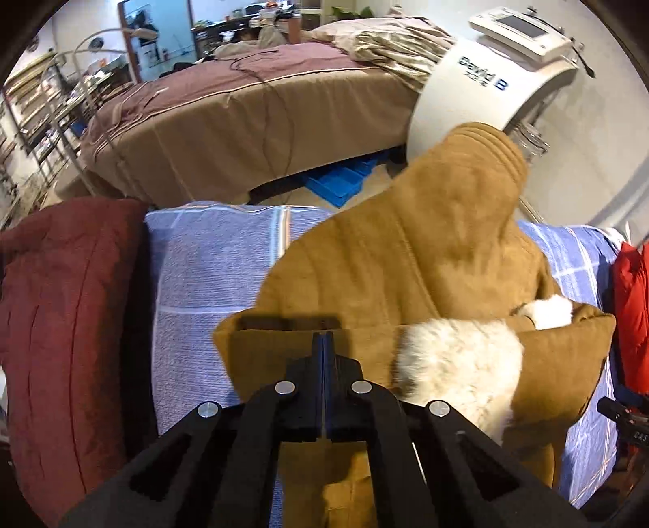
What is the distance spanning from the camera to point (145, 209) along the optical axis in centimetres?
22.4

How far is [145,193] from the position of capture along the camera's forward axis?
748 mm

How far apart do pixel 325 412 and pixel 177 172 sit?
0.959 m

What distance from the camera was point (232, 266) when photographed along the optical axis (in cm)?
29.0

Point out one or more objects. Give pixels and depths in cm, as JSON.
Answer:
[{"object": "blue bedspread", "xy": [207, 268], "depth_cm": 28.5}, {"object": "tan coat", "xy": [390, 260], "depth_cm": 21.9}]

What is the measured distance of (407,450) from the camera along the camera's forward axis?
4.9 cm

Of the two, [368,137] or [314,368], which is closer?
[314,368]

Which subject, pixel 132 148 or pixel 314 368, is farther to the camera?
pixel 132 148

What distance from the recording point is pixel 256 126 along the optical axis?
2.462ft

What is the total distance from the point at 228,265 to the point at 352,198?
1031 mm

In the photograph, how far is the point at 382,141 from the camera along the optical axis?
106.0 cm

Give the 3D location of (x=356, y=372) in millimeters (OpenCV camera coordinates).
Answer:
(12, 39, 91)

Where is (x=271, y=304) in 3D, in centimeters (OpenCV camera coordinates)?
(-4.9, 3.0, 22.3)

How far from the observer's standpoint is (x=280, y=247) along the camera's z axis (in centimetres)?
30.7

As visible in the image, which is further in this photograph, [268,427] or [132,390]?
[132,390]

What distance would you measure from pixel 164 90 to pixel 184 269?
0.929 metres

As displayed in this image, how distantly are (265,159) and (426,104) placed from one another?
65.2 cm

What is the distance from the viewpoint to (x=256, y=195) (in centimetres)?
113.9
